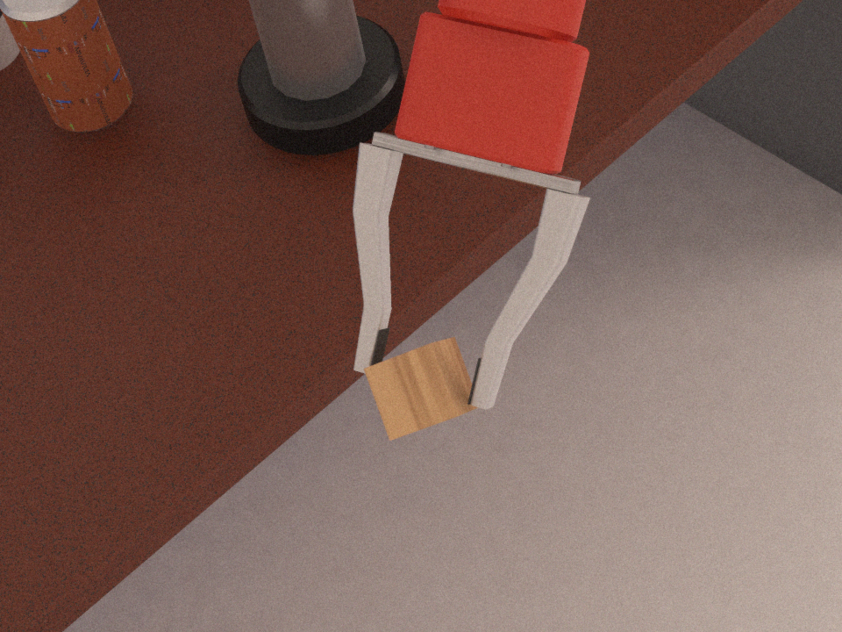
does point (x=567, y=367) exceed 2000 mm in distance from the camera
(yes/no)
Answer:
No
Where along the depth axis is the block at pixel (x=420, y=387), counting from the camera? I need it in millimetres. Digits only.
Answer:
608
quick q: point (x=476, y=161) under 1000 mm from the cam? (yes/no)
Answer:
Yes
I'm trying to figure out if point (x=673, y=261) or point (x=373, y=214) is closer to the camera. Which?
Answer:
point (x=373, y=214)
Please give distance of point (x=365, y=125) from the block at pixel (x=420, y=387). I need it in millimetres. Digits only.
Answer:
493
Which is nearer to the camera, would you say: point (x=260, y=597) or point (x=365, y=125)?
Answer:
point (x=365, y=125)
Point (x=60, y=5): more than 2200 mm from the lens or not? (yes/no)
Answer:
No
I need the actual distance from point (x=373, y=214) to point (x=567, y=367), not the on-screen one. I need it in millimetres. Digits only.
Answer:
1081
